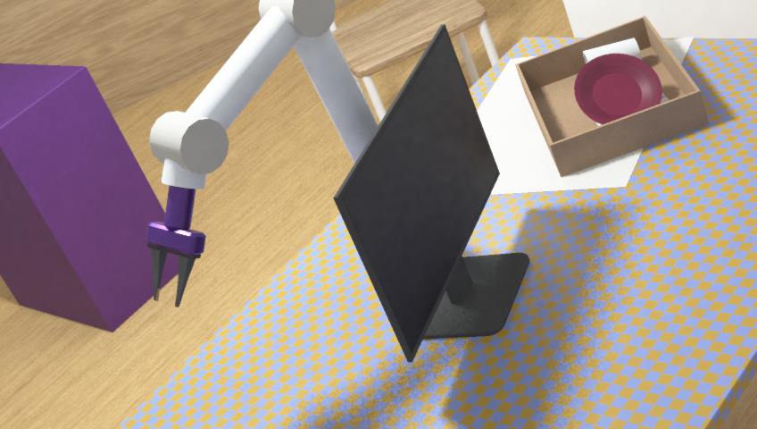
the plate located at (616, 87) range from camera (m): 2.50
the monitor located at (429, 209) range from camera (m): 2.06
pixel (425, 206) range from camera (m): 2.04
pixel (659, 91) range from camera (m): 2.48
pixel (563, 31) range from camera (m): 4.43
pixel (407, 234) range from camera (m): 1.98
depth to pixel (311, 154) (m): 4.35
